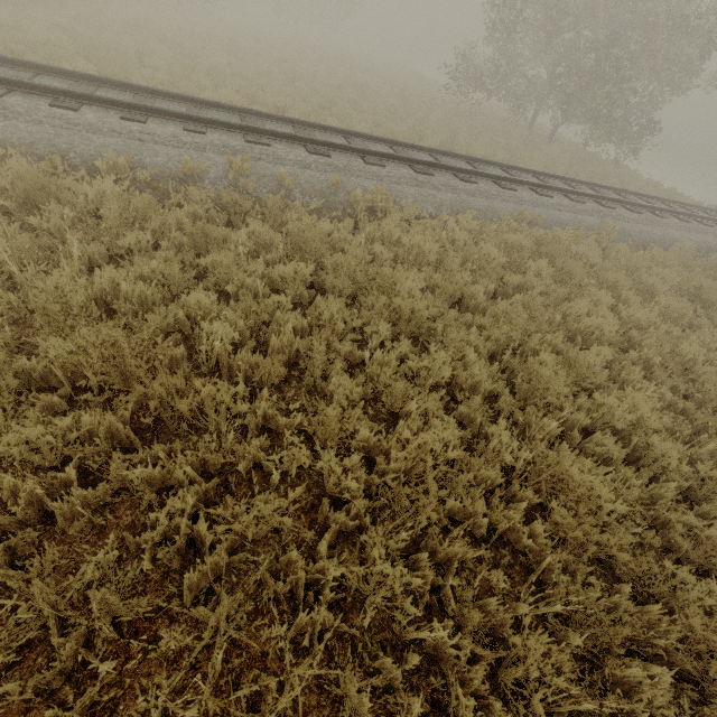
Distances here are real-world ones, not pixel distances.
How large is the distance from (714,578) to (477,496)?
2290 mm

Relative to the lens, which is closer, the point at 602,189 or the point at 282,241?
the point at 282,241

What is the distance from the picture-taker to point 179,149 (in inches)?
270

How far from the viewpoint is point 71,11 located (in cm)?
1505

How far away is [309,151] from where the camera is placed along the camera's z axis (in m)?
8.08

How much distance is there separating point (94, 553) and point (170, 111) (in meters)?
8.16

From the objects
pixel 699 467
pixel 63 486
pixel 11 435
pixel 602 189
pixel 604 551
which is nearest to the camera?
pixel 11 435

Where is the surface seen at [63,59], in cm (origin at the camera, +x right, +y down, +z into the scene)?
(-796, -805, 967)

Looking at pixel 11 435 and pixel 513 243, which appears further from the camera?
pixel 513 243

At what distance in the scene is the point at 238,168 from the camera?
6.55 meters

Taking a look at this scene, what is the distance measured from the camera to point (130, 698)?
209 cm

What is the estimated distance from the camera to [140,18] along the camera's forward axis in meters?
18.8

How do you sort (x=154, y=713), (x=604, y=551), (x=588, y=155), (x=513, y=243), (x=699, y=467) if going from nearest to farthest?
(x=154, y=713)
(x=604, y=551)
(x=699, y=467)
(x=513, y=243)
(x=588, y=155)

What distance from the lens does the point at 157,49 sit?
43.3 ft

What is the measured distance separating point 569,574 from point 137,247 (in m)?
6.14

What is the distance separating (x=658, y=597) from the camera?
10.7 ft

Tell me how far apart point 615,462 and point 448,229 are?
5497 millimetres

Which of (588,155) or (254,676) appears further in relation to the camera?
(588,155)

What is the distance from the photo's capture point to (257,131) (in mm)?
7930

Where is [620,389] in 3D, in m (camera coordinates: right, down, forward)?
(3.97, 0.47, 5.44)

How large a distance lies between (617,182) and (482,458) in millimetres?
19482

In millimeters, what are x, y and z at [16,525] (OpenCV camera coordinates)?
(-2348, 1149, 2459)
